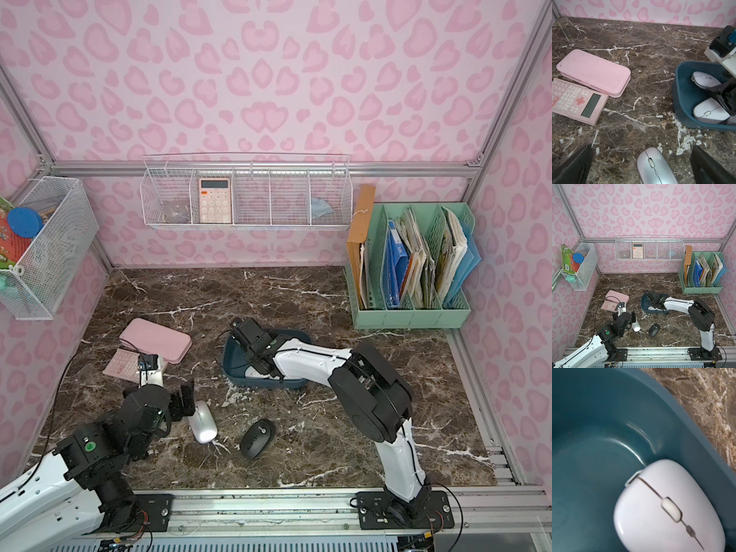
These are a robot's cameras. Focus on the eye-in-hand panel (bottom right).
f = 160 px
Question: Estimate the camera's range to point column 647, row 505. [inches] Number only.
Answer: 3.6

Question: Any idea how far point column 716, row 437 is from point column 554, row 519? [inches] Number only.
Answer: 5.9

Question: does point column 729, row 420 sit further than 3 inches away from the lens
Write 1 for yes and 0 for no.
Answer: 1

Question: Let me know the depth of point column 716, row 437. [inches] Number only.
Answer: 6.2

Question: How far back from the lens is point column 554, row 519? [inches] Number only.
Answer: 4.6

